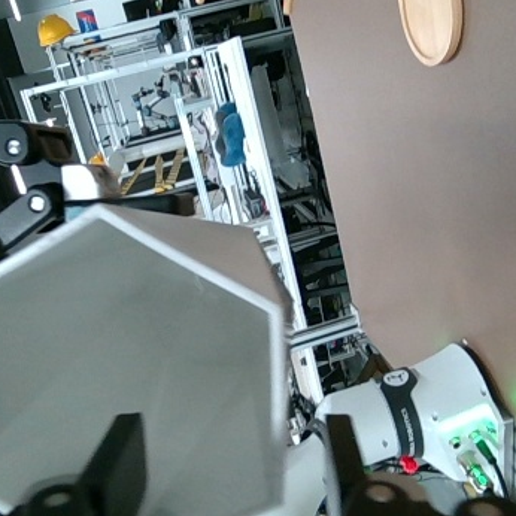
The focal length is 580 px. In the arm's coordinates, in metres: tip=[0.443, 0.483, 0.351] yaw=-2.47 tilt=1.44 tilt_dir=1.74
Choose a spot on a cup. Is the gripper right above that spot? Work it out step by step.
Cup: at (100, 351)
Where the gripper would land: (231, 442)
Offset right in the picture ≈ -0.035 m
Offset up in the picture ≈ 0.003 m
Picture right, in the arm's axes = (cos(yaw), sin(yaw)) = (cos(-2.47), sin(-2.47)) = (-0.783, -0.622)
Picture up, in the arm's axes = (-sin(yaw), cos(yaw)) = (0.622, -0.783)
Move = offset right × picture right + offset up × picture up = -0.035 × (-0.783, -0.622) + 0.003 × (0.622, -0.783) = (0.029, 0.019) m
Goal = tip + move = (0.443, 0.483) + (0.029, 0.019) = (0.472, 0.502) m
Length of the move = √(0.029² + 0.019²) = 0.035 m
Lined up (within 0.02 m)? 0.035 ≥ 0.02, so no
